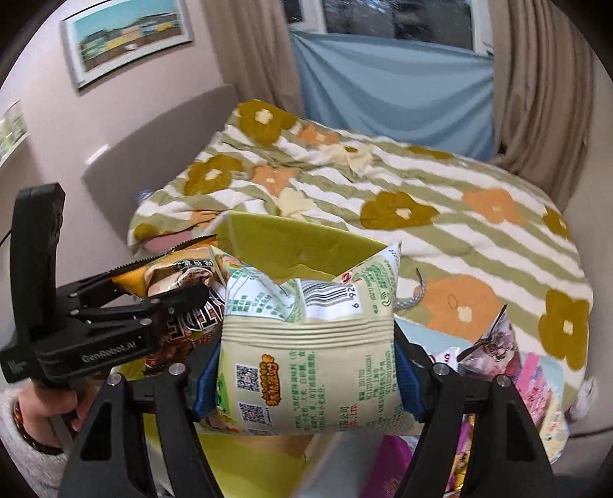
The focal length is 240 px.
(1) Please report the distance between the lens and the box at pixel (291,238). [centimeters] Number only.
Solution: 32.0
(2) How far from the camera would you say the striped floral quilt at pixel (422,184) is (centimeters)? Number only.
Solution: 78.7
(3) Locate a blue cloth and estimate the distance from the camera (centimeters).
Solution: (395,84), 97.7 centimeters
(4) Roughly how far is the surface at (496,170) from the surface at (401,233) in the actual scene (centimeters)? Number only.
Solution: 75.7
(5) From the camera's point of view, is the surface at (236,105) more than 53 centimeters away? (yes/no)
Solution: Yes
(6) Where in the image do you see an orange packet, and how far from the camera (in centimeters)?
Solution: (169,268), 18.9 centimeters
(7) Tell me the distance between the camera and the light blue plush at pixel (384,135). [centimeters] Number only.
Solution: Not in frame
